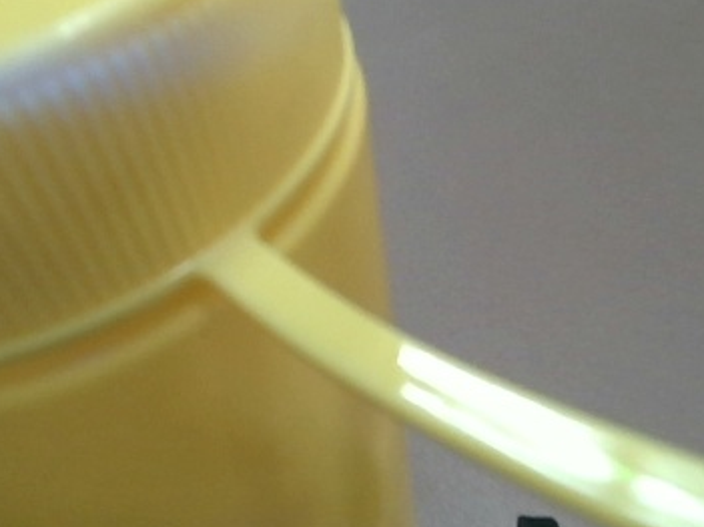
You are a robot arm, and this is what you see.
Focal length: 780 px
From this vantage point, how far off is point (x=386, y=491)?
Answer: It's 4.7 inches away.
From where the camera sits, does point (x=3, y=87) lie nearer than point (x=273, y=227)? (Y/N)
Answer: Y.
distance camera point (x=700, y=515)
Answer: Estimated at 3.3 inches.
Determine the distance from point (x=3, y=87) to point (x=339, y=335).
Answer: I'd say 1.5 inches.
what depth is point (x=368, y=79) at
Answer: That's 12.3 inches.
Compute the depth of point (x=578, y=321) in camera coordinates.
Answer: I'd estimate 8.7 inches.
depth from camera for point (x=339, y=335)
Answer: The camera is 3.1 inches from point (x=339, y=335).
